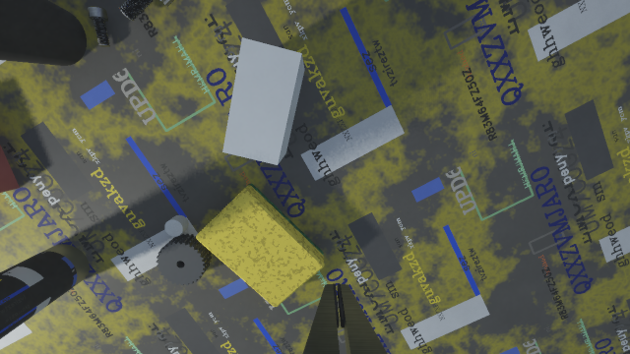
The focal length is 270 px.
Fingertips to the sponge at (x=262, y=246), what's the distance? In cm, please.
11
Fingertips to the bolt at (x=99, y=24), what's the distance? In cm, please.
27
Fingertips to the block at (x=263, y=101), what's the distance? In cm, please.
12
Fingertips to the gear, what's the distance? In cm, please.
17
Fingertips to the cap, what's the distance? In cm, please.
18
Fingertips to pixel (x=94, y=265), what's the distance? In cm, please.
27
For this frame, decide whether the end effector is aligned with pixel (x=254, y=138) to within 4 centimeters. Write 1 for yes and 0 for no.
0
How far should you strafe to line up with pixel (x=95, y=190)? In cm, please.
22 to the left
